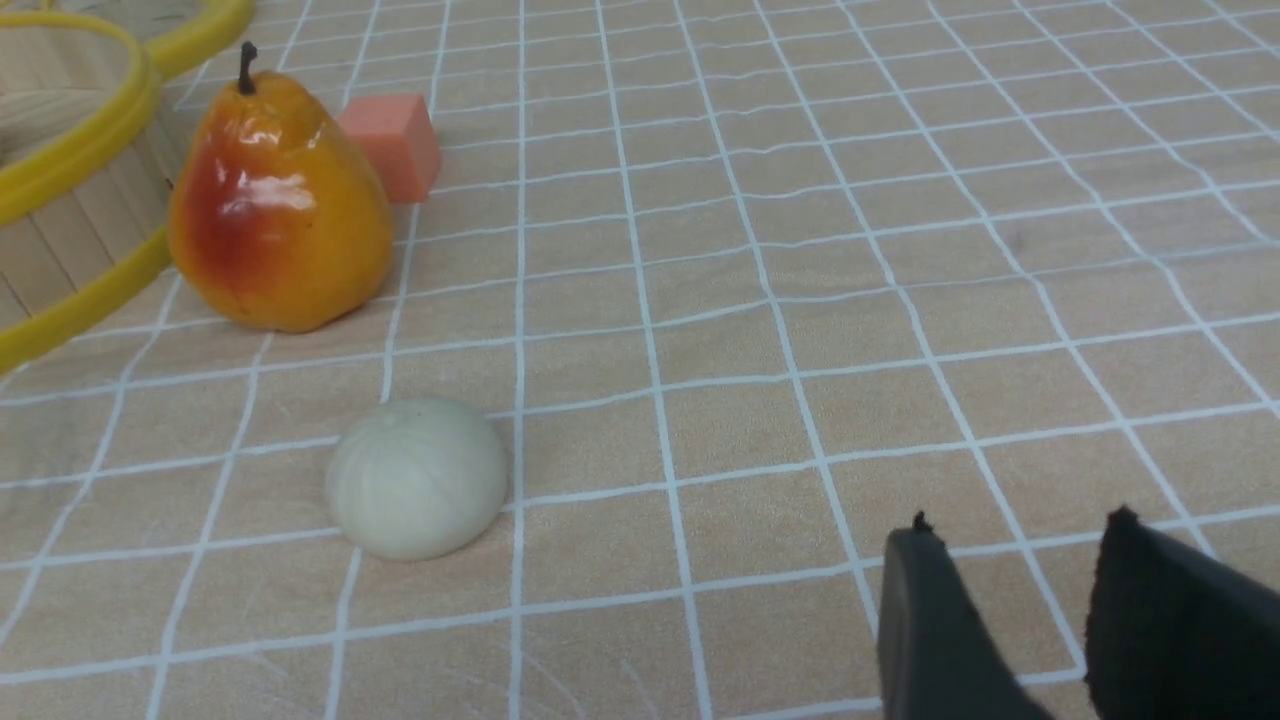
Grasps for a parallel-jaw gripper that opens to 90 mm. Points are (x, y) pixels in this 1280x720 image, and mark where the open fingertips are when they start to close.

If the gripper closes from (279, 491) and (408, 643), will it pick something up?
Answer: No

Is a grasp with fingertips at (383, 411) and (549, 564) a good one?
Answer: Yes

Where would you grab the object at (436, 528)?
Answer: [[302, 552], [543, 454]]

